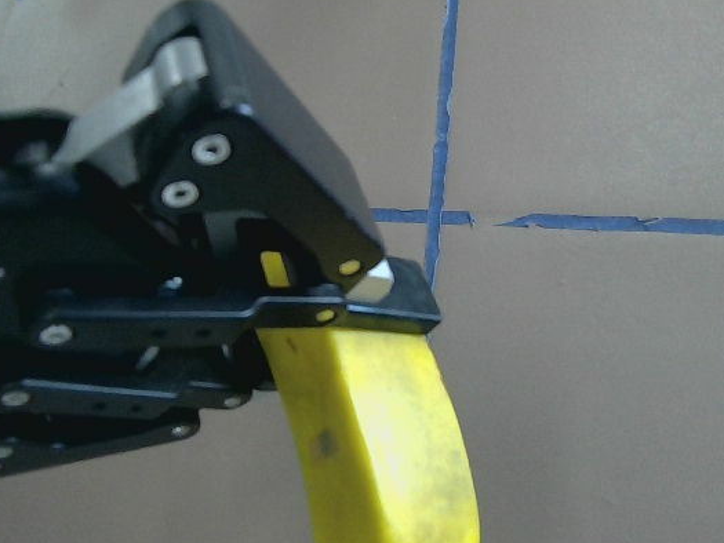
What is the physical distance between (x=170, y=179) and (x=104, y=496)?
0.36 metres

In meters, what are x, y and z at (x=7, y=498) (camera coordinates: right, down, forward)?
(-0.229, 0.147, 0.403)

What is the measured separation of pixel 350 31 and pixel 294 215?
41.6 cm

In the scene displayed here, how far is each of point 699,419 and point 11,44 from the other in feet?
1.98

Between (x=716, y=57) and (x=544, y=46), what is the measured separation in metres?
0.11

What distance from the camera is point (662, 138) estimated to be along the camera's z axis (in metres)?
0.42

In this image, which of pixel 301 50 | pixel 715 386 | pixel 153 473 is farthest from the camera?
pixel 301 50

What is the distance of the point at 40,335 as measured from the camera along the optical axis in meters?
0.11

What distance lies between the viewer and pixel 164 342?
126 mm

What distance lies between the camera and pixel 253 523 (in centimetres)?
37.3

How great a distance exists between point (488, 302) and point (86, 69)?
0.39 m

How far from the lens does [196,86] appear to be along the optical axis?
96 millimetres

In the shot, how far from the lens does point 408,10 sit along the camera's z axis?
0.49 m

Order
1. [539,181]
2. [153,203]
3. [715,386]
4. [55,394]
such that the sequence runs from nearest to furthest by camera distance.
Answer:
[153,203] → [55,394] → [715,386] → [539,181]

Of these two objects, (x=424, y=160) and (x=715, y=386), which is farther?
(x=424, y=160)

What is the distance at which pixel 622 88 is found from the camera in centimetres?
43.5

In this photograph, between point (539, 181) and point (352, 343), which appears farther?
point (539, 181)

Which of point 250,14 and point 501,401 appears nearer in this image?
point 501,401

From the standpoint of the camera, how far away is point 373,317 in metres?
0.14

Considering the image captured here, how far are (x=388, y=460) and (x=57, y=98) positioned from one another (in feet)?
1.65

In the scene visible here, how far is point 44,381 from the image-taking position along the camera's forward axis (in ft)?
0.41

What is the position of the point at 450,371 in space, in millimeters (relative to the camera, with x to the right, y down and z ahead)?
(53, 60, 386)

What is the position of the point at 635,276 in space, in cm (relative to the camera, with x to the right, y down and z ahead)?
(16.3, 0.3, 38.8)
